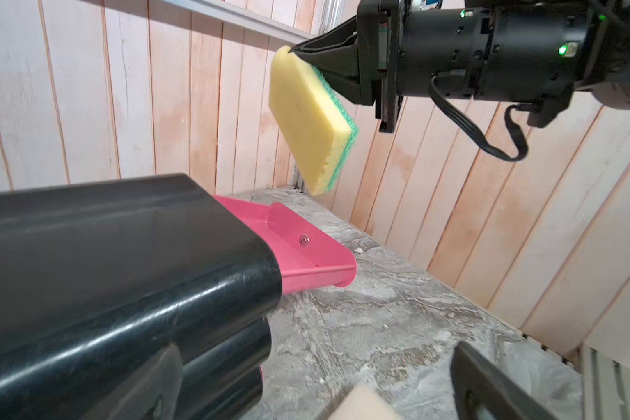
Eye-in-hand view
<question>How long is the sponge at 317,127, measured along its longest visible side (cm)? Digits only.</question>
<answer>12</answer>
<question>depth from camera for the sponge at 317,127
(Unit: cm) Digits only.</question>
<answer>22</answer>
